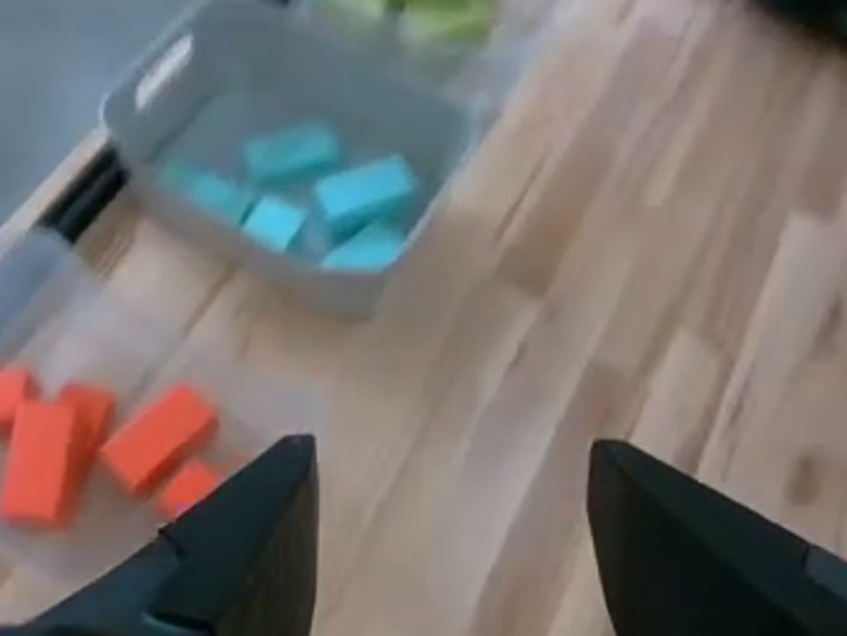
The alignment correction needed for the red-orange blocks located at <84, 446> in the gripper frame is 18.4 cm to the left and 15.0 cm down.
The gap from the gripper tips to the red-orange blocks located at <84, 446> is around 38.1 cm.
